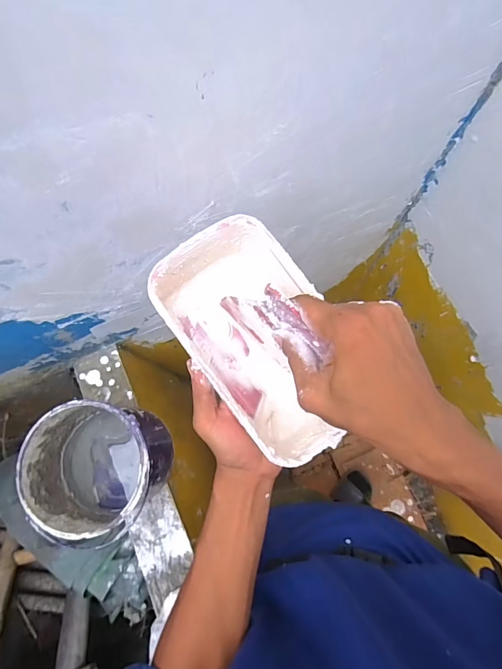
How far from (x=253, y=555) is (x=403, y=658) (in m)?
0.136

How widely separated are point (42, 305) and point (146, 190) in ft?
0.809

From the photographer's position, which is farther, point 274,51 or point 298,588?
point 298,588

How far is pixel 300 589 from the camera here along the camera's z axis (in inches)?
15.19

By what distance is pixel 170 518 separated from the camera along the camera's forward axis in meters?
0.728

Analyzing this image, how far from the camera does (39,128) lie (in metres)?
0.289

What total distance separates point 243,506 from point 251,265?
0.730 feet

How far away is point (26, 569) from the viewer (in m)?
1.165

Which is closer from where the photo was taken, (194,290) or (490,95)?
(194,290)

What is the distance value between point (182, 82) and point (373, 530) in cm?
54.2

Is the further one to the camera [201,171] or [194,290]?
[201,171]

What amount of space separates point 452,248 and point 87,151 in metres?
0.621

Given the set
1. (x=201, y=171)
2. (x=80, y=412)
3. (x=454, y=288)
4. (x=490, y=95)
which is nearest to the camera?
(x=201, y=171)

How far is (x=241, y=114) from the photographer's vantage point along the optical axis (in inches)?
14.08

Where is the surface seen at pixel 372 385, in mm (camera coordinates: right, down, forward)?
(70, 30, 230)

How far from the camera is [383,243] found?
0.918 metres

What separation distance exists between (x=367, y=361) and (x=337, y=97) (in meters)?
0.301

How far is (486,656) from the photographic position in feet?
0.947

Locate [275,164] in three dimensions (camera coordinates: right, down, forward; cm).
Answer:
(2.8, -19.5, 45.6)

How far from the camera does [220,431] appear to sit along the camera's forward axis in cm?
34.9

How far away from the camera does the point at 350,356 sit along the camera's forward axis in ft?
0.758

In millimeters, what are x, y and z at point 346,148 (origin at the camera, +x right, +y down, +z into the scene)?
(116, -226, 483)

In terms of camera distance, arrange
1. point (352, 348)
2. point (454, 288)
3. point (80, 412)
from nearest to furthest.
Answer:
point (352, 348) → point (80, 412) → point (454, 288)
